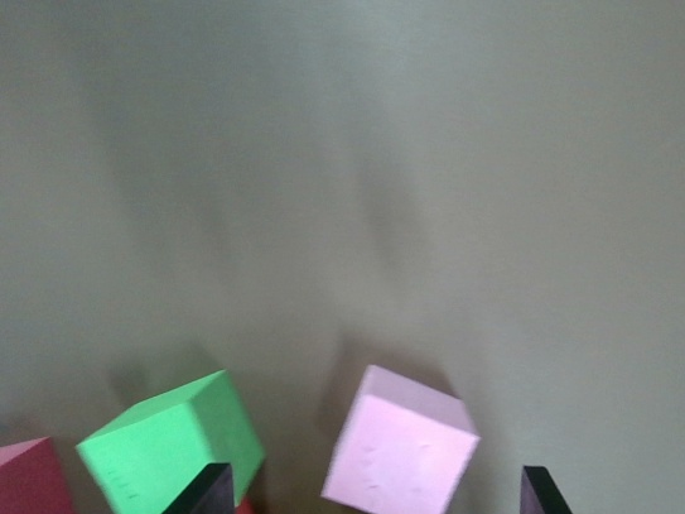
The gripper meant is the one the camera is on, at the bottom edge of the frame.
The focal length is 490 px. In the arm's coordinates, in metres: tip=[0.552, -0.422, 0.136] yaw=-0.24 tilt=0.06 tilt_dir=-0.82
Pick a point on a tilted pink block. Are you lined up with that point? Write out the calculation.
Tilted pink block: at (401, 447)
Spot straight below the gripper: (378, 412)
Gap right in the picture: about 0.011 m
Gap up in the picture: about -0.019 m
Picture right, in the arm's axes = (cos(yaw), sin(yaw)) = (cos(-0.24), sin(-0.24)) = (0.971, -0.238)
Picture up, in the arm's axes = (-sin(yaw), cos(yaw)) = (0.238, 0.971)
Move = gap right * picture right + gap up * picture up = 0.011 * (0.971, -0.238) + (-0.019) * (0.238, 0.971) = (0.006, -0.021) m
New position = tip + move = (0.552, -0.422) + (0.006, -0.021) = (0.558, -0.443) m
Distance to move = sqrt(0.006^2 + (-0.021)^2) = 0.022 m
Lined up (within 0.02 m)? 0.022 >= 0.02, so no
